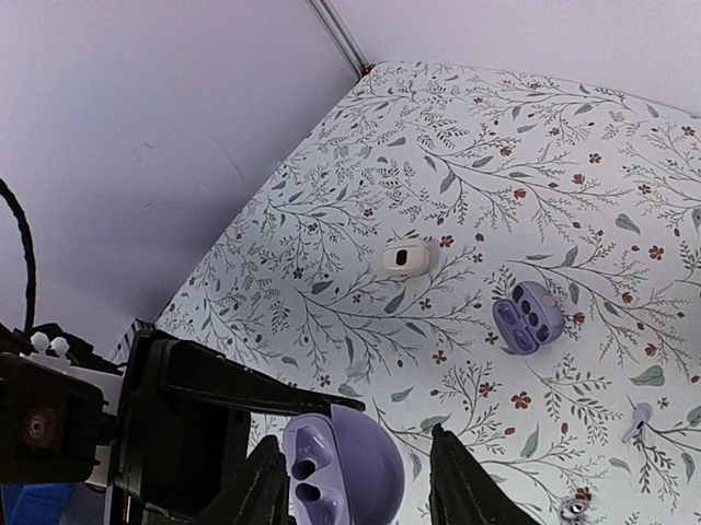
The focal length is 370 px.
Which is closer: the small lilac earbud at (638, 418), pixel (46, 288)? The small lilac earbud at (638, 418), by the look of it.
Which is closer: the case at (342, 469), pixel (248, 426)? The case at (342, 469), by the look of it.
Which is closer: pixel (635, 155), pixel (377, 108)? Pixel (635, 155), by the look of it.
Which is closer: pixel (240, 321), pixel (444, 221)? Pixel (444, 221), by the look of it.
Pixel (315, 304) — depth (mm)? Depth: 466 mm.
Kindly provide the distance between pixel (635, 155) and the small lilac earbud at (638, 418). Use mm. I get 296 mm.
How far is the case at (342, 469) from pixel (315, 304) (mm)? That's roughly 363 mm.
